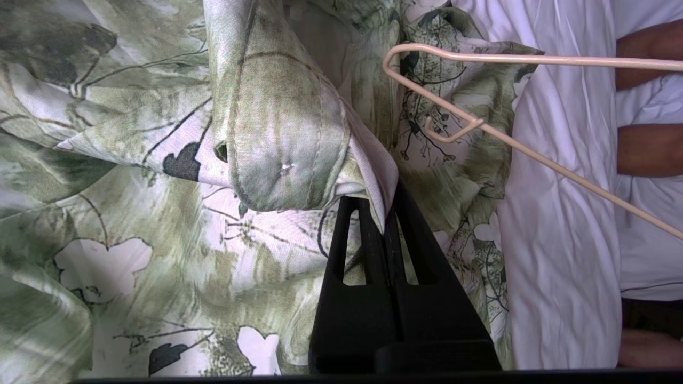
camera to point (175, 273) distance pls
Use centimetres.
20
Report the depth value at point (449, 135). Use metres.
0.32
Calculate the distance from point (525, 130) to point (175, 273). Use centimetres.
41
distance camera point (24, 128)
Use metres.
0.16
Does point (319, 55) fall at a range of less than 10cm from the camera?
no
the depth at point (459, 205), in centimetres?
30
